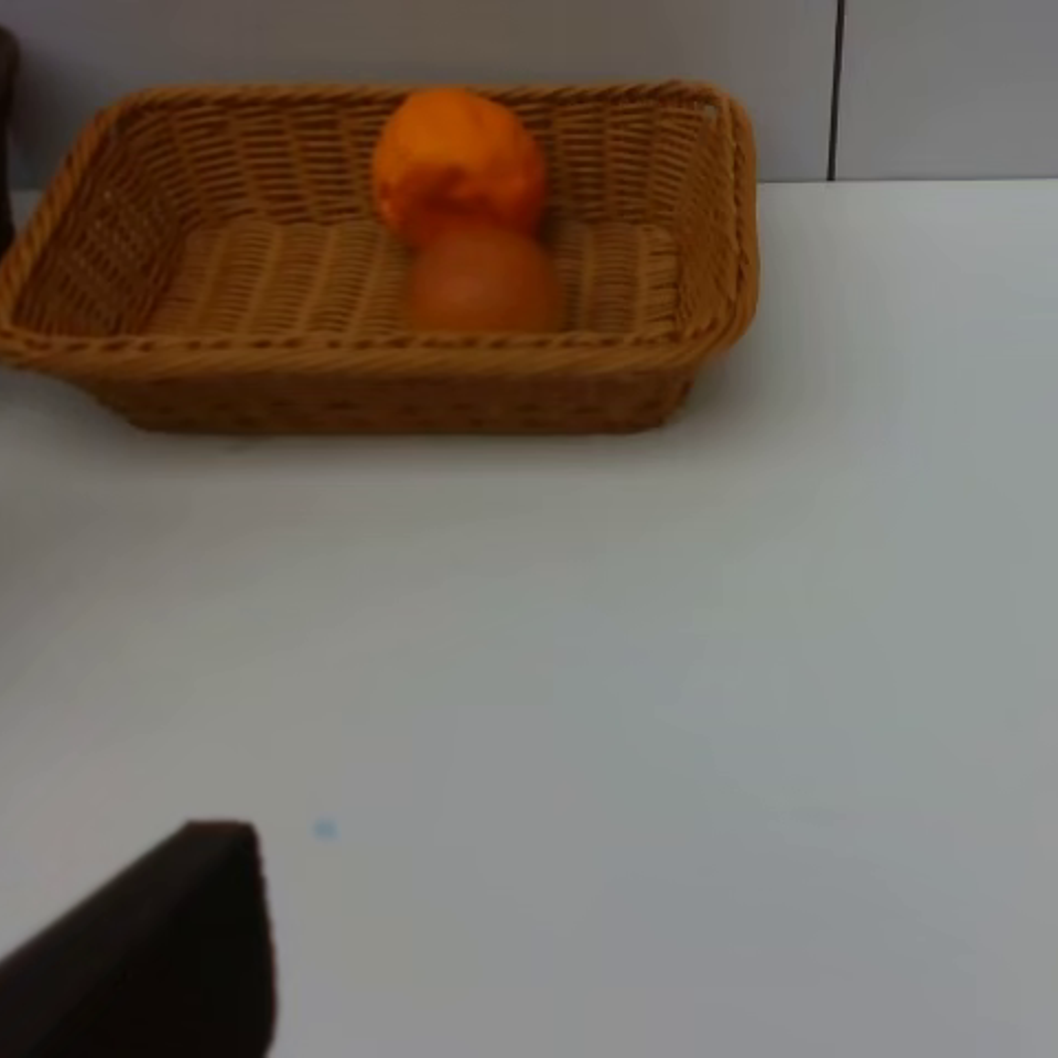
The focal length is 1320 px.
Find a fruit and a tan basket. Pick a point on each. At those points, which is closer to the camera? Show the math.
Fruit: at (457, 159), depth ≈ 55.9 cm
Tan basket: at (201, 274), depth ≈ 62.4 cm
Depths: 55.9 < 62.4
Closer: fruit
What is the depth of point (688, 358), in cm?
48.9
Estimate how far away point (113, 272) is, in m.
0.582
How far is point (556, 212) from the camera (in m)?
0.641
